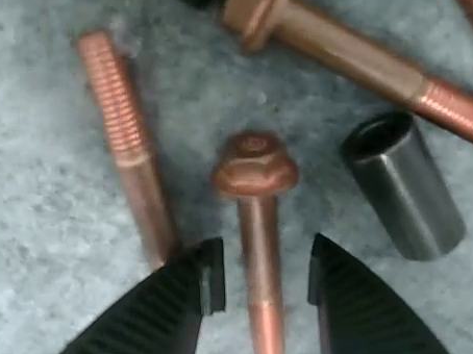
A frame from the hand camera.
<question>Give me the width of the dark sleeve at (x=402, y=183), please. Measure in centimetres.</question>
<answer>About 1.6 cm, judging by the image.</answer>
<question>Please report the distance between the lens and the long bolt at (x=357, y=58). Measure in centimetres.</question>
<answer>The long bolt at (x=357, y=58) sits about 9.3 cm away.</answer>
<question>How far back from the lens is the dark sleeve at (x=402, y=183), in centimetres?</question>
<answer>Around 10.1 cm.</answer>
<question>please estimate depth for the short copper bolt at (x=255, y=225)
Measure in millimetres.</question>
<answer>Somewhere near 115 mm.</answer>
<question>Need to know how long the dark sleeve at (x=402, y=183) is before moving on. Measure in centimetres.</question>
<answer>Best guess, 3.6 cm.</answer>
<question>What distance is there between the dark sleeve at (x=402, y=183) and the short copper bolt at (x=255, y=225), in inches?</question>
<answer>The distance is about 1.4 in.</answer>
